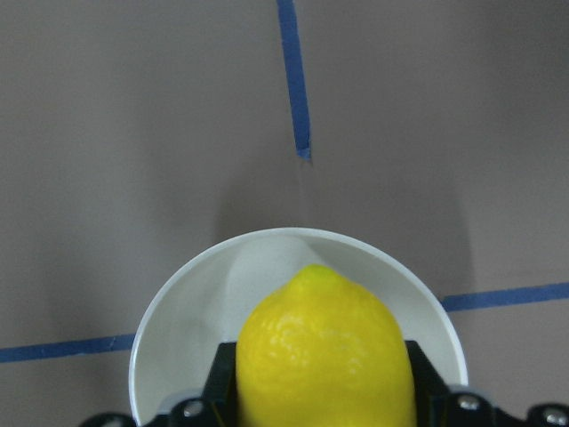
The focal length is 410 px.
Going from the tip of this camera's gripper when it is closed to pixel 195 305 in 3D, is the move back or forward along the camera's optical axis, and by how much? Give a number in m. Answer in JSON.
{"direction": "forward", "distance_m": 0.064}

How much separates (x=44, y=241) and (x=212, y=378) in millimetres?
182

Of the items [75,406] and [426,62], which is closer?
[426,62]

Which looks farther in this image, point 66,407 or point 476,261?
point 66,407

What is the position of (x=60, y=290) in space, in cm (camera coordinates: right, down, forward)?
(-14.1, 4.8, 25.9)

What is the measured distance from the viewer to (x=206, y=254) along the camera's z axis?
181mm

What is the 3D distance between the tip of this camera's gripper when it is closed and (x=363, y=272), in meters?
0.07

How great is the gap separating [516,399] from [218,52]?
0.891ft

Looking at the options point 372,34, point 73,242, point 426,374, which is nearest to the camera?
point 426,374

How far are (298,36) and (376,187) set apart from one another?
0.10 meters

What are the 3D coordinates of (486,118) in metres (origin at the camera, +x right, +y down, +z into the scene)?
(0.111, -0.053, 0.230)

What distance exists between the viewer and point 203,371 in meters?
0.23

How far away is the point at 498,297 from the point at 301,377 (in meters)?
0.17

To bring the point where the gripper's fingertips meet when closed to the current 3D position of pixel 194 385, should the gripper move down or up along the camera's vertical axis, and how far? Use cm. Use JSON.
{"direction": "down", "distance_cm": 3.7}

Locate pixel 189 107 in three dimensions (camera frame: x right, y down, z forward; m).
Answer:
(-0.056, -0.061, 0.239)

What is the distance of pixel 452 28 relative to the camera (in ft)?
0.74

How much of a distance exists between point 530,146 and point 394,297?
0.383 feet

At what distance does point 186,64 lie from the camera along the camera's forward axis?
0.774ft

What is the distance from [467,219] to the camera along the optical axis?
238 mm

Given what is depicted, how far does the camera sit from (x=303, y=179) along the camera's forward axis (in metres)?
0.24

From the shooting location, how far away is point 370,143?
235 mm

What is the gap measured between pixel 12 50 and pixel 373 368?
0.861 ft

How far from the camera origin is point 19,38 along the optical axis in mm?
240

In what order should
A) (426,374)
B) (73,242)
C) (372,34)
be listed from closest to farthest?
(426,374), (372,34), (73,242)

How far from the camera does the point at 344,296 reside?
0.14 meters

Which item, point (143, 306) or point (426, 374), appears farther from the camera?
point (143, 306)

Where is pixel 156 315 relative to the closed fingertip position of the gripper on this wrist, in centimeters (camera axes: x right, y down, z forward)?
(-7.1, -1.1, 2.8)
